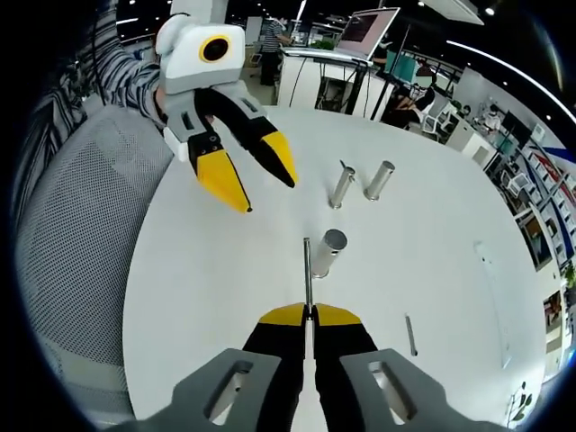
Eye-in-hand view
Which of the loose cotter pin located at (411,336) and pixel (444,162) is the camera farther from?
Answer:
Pixel (444,162).
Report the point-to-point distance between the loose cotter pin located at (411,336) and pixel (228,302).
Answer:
About 0.205 m.
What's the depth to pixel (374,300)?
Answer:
About 0.185 m.
